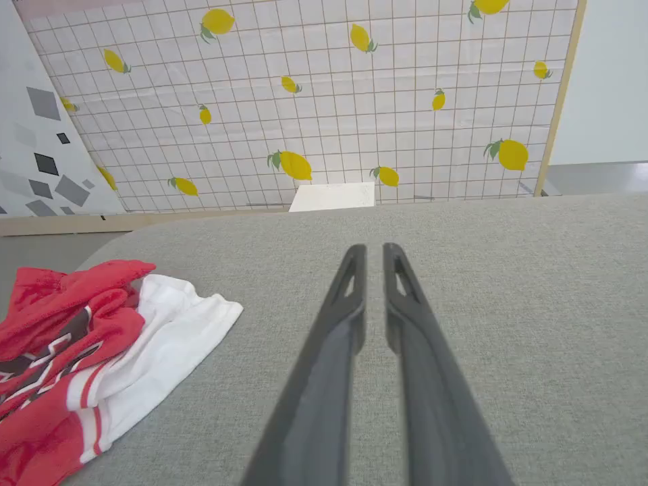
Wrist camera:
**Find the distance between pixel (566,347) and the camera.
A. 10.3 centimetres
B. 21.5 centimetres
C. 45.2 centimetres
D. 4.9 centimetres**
B

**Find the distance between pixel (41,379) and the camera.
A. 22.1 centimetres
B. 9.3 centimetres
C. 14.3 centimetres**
A

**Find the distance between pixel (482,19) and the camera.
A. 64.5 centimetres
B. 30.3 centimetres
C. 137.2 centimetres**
A

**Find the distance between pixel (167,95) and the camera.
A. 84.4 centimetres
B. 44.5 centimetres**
A

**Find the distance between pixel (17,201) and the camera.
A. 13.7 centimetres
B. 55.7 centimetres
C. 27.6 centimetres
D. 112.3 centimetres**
D

